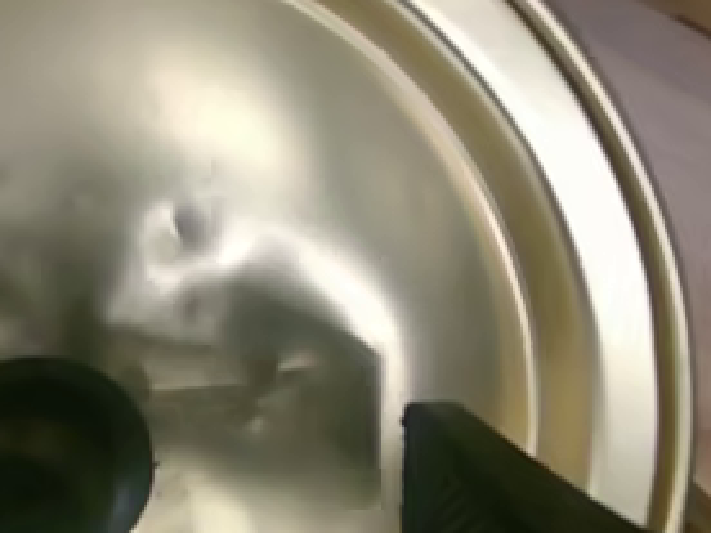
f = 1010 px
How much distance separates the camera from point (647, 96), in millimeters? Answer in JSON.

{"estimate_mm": 206}

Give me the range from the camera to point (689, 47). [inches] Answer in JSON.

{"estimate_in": 8.1}

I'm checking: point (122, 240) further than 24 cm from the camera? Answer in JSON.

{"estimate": false}

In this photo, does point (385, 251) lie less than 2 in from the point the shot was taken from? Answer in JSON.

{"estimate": false}

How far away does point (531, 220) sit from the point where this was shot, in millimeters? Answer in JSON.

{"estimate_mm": 136}

